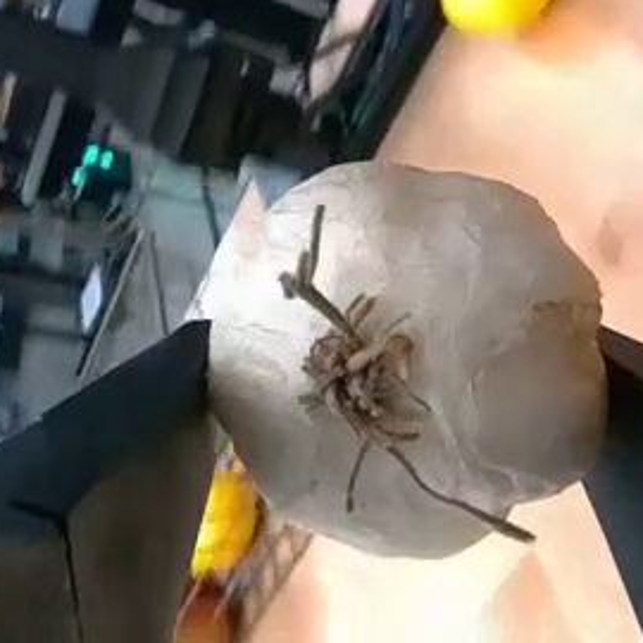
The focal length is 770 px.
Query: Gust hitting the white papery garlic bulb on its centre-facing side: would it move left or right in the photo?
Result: Right
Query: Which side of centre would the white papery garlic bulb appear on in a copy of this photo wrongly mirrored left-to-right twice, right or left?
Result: Right
